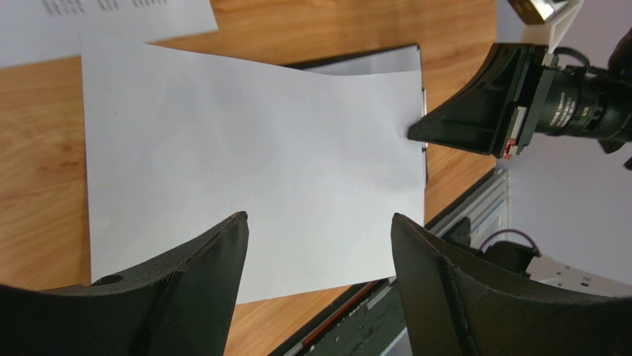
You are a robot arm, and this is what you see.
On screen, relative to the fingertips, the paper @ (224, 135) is higher.
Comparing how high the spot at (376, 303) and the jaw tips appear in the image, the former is lower.
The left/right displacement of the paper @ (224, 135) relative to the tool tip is 8.7 centimeters to the left.
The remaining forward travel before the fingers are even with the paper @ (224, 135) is 13.7 centimeters.
